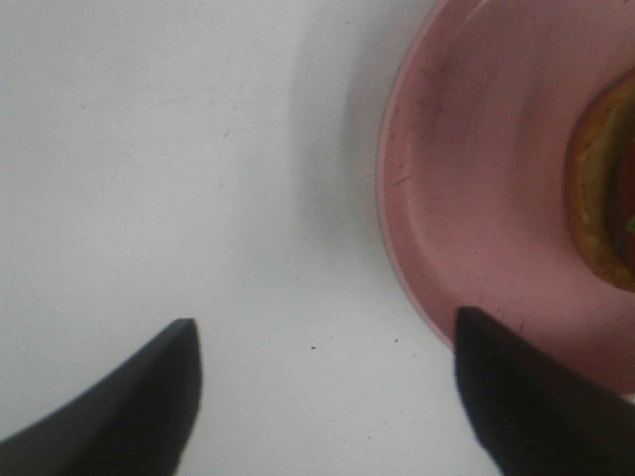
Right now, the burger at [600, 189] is 14.9 centimetres from the gripper tips.
